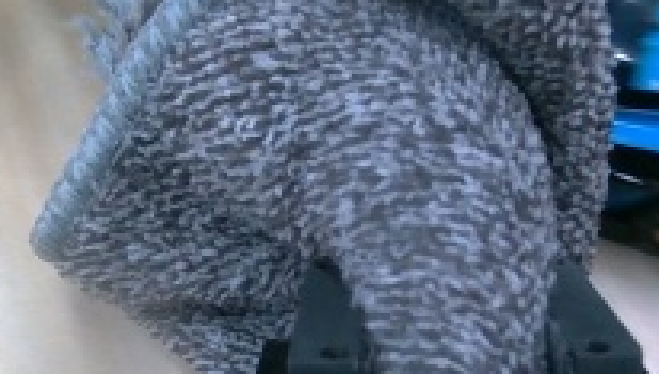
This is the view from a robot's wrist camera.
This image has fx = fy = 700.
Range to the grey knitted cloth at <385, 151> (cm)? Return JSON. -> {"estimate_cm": 8.0}
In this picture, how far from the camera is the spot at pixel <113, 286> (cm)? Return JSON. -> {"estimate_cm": 9.7}
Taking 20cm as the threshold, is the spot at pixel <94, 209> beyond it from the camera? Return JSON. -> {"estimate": false}
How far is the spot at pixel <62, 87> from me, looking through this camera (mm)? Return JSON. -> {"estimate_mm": 160}
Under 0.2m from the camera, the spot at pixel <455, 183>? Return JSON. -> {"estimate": true}
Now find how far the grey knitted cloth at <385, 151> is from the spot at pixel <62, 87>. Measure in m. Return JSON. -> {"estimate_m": 0.105}
